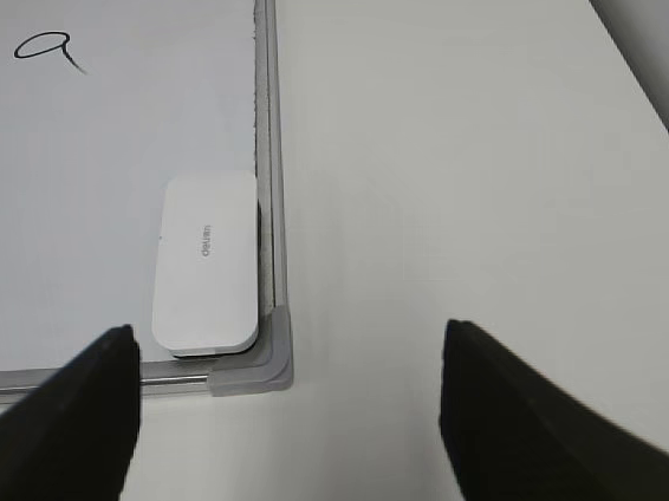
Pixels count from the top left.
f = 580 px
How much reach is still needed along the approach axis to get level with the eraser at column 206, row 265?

21.5 cm

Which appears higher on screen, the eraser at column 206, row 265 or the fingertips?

The eraser at column 206, row 265

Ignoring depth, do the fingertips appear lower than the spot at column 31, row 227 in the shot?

Yes

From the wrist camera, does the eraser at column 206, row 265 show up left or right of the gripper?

Left

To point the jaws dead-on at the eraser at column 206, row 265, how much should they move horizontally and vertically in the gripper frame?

Left: 4.6 cm, down: 8.4 cm

